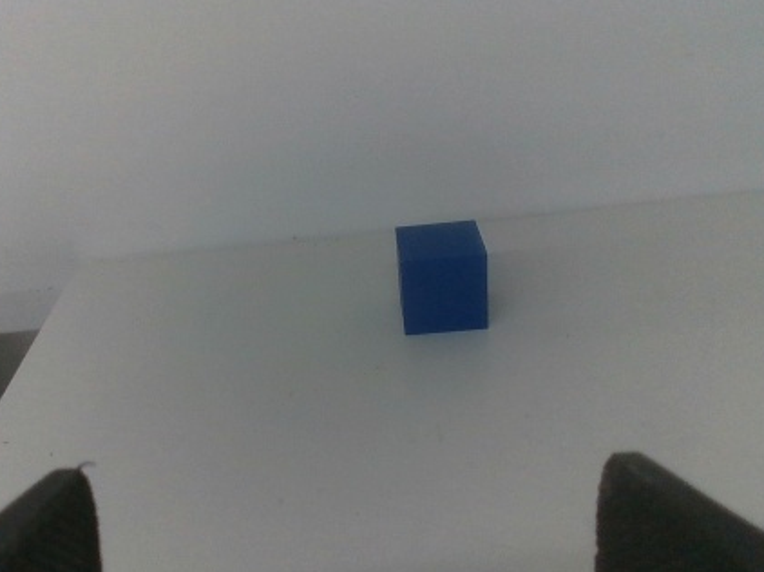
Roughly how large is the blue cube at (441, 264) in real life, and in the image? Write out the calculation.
Actual size: about 6.6 cm
Edges: (438, 225), (448, 330)
Apparent size = sqrt((448 - 438)^2 + (330 - 225)^2) = 105 px
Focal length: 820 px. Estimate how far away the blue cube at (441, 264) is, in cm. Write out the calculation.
Distance from the camera = focal length * actual size / apparent size = 820 * 6.6 / 105 = 51.5 cm
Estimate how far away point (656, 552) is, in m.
0.099
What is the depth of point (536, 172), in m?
0.630
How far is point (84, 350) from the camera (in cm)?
55.0
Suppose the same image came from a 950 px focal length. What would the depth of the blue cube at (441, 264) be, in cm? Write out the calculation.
Distance from the camera = focal length * actual size / apparent size = 950 * 6.6 / 105 = 59.7 cm
